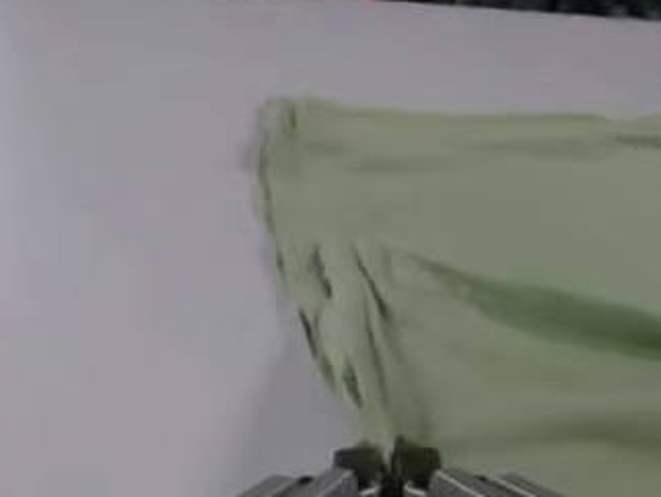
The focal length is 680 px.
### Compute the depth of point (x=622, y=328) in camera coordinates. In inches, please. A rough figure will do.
12in

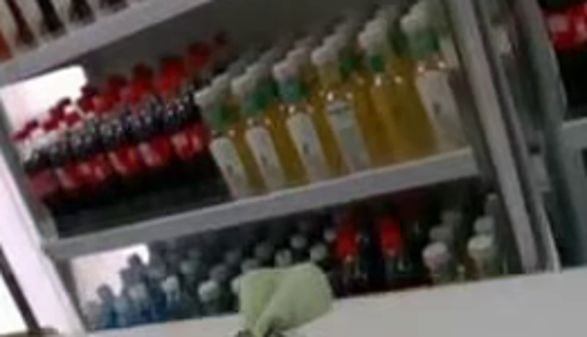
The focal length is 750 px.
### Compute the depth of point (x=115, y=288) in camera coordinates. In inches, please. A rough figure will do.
93in

